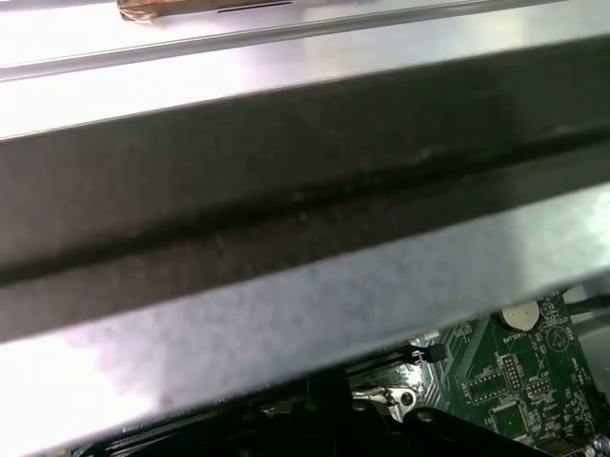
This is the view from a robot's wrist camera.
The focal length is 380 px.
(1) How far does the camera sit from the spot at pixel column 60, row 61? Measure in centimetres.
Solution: 19.6 cm
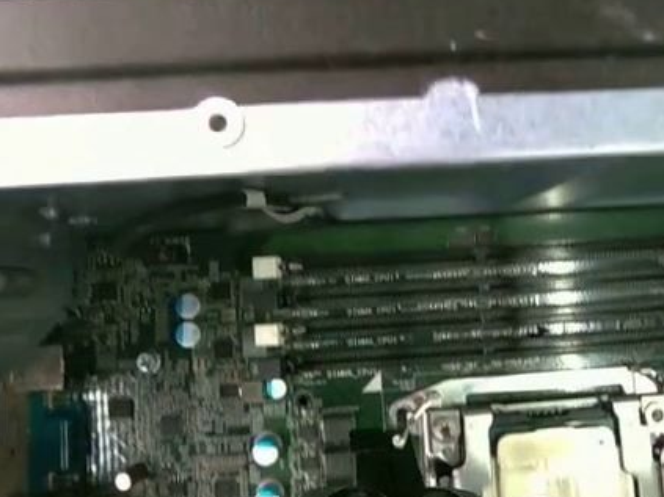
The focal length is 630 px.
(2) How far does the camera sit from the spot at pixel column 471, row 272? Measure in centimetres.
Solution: 20.7 cm
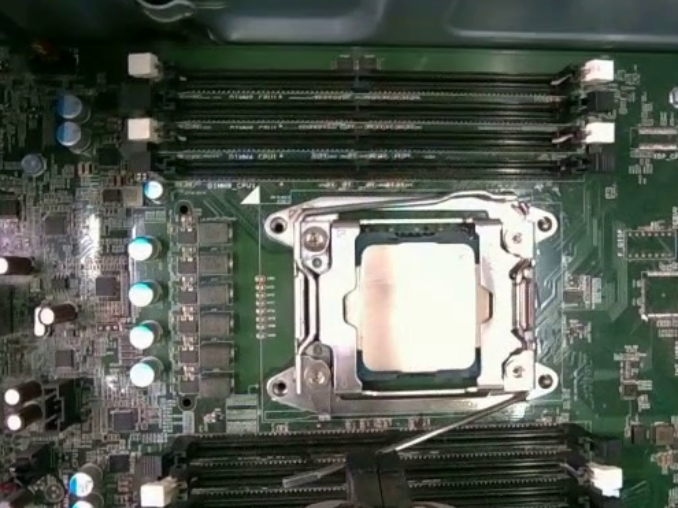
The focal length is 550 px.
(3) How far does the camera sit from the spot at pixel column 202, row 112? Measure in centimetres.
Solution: 18.2 cm
